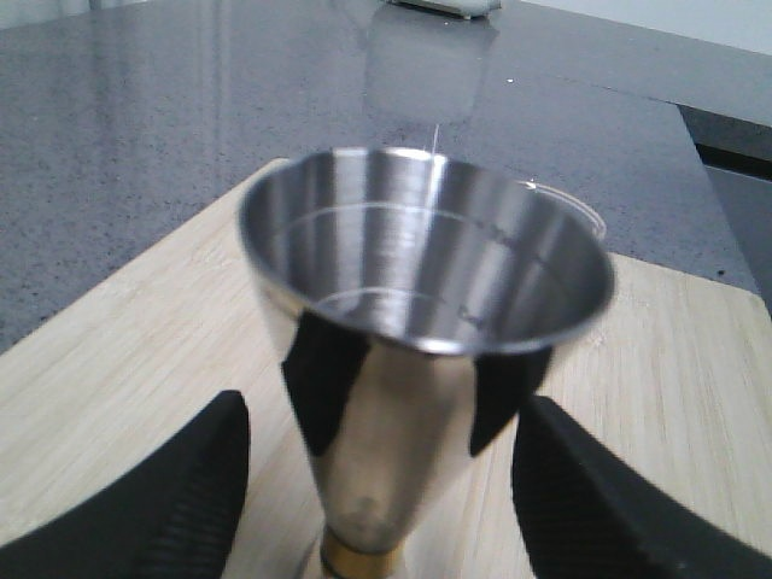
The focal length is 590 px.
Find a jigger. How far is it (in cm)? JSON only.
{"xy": [427, 284], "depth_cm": 10.0}
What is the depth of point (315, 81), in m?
0.56
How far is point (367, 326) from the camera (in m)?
0.06
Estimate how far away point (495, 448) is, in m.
0.20
